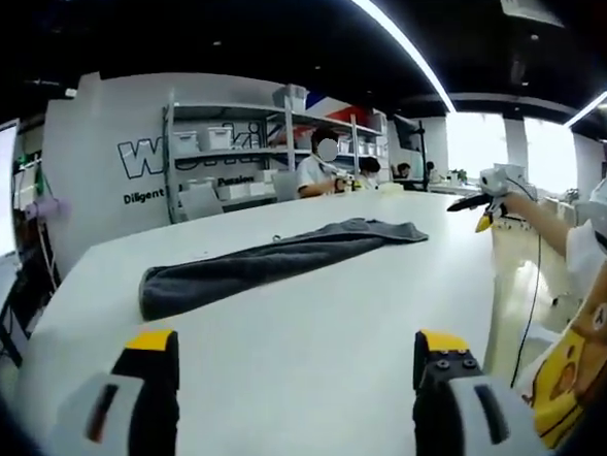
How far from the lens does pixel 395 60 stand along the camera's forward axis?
9.458 feet

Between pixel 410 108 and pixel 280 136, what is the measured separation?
4.714 meters

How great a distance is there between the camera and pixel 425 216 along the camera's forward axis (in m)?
0.808

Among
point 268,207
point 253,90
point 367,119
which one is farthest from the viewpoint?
point 367,119

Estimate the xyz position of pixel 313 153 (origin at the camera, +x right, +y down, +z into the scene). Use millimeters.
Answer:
(92, -687, 1927)

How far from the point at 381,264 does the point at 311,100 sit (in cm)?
452.0

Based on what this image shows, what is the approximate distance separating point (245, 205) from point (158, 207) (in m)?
1.204

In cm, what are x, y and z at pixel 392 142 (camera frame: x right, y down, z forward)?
(275.4, -269.3, 609.1)

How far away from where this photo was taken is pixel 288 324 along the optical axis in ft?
0.847

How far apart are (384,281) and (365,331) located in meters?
0.136

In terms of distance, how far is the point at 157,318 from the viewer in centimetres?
25.5

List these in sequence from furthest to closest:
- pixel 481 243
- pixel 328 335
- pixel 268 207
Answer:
pixel 268 207 > pixel 481 243 > pixel 328 335

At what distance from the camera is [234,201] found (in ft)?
7.658

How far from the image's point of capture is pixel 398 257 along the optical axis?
438 mm

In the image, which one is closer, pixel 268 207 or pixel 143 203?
pixel 268 207

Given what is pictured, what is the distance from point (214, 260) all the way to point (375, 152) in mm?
5061

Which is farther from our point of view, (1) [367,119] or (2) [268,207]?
(1) [367,119]

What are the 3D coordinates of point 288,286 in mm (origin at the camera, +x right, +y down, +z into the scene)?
(-26, 97, 357)

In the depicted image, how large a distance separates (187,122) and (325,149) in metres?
1.845

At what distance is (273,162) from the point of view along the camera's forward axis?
131.81 inches

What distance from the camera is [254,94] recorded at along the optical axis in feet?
9.880

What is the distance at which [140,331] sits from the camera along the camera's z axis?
0.222 m

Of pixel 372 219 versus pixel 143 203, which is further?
pixel 143 203
